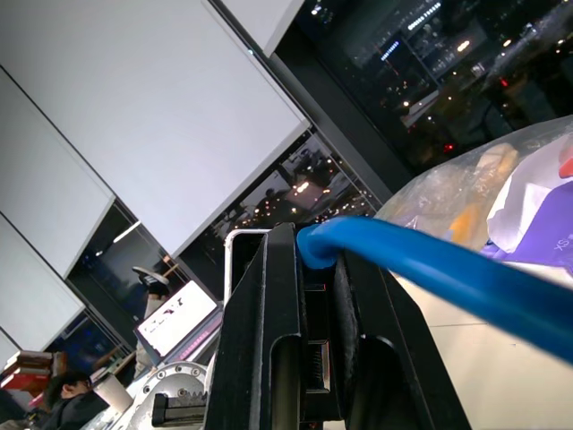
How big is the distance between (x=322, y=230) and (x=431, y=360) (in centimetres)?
2.9

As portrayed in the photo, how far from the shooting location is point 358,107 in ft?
3.854

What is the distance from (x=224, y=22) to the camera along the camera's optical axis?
1.066 meters

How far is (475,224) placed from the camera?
443 mm

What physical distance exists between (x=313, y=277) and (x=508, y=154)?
1.783 feet

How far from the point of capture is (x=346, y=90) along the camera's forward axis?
1.168m

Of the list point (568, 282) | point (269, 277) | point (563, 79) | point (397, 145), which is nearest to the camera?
point (269, 277)

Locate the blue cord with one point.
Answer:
(421,270)

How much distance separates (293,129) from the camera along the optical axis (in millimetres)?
1130

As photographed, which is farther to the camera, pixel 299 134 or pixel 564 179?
pixel 299 134

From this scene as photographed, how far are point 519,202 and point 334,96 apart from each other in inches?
36.04

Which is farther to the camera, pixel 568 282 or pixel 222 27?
pixel 222 27

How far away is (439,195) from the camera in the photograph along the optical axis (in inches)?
20.87

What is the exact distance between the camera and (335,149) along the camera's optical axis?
3.724 ft

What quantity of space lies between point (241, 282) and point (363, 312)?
0.024 metres

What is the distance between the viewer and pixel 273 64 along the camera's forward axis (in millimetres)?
1103

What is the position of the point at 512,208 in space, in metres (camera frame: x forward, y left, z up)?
(0.316, -0.209, 0.006)

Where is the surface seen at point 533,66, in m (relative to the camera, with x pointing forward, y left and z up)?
(0.929, -0.670, 0.396)
